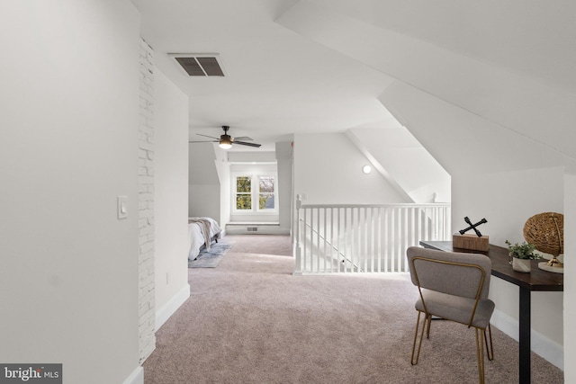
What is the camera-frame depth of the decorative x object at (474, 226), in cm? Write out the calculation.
Edge pixels: (458, 231), (482, 234)
Real size across the line of sight: about 21.1 cm
Size in the image = sqrt((482 - 458)^2 + (234 - 231)^2) = 24 px
Focal length: about 300 px
Depth = focal length * real size / size in the image = 300 * 21.1 / 24 = 263.8 cm
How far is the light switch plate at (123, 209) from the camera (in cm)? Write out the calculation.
Edge pixels: (122, 195), (122, 219)
Real size across the line of sight: about 13.5 cm
Size in the image = 219 - 195 = 24 px
Depth = focal length * real size / size in the image = 300 * 13.5 / 24 = 168.8 cm
